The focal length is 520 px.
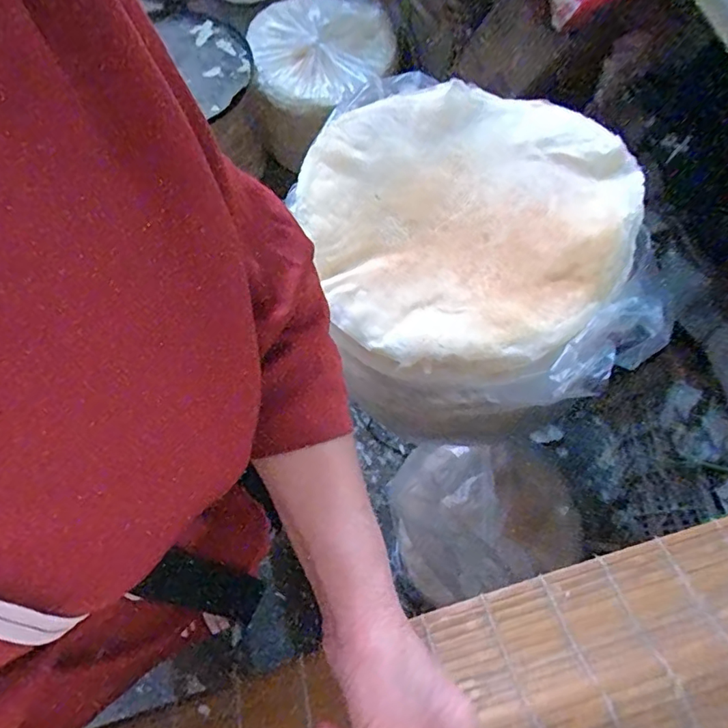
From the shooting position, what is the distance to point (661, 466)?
1.025m

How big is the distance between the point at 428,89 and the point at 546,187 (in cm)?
20.4

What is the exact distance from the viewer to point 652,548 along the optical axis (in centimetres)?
41.4

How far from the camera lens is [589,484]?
1.160 m

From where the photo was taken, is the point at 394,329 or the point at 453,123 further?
the point at 453,123

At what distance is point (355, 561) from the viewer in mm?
276

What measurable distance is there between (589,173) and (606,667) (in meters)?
0.461

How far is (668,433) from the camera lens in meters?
0.997

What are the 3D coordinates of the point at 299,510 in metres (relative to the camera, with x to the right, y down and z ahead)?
(-0.037, 0.083, 0.297)

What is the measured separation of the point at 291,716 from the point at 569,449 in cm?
96.8

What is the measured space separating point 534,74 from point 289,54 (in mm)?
608

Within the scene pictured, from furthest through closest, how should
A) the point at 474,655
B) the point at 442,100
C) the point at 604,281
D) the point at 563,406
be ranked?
the point at 563,406 > the point at 442,100 > the point at 604,281 > the point at 474,655

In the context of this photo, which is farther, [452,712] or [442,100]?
[442,100]

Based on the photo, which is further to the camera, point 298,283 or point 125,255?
point 298,283

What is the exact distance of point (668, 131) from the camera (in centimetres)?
73.4

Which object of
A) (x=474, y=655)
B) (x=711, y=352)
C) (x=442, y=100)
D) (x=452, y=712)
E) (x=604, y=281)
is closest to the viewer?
(x=452, y=712)

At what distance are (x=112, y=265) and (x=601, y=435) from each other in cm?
113.0

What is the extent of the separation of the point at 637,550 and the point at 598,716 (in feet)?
0.413

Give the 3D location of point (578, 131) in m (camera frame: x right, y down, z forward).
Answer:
(0.237, -0.257, 0.580)

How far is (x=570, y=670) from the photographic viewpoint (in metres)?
0.373

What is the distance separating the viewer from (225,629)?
395mm

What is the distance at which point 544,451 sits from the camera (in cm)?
120.7

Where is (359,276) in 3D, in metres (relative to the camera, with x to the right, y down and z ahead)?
(-0.005, -0.094, 0.564)
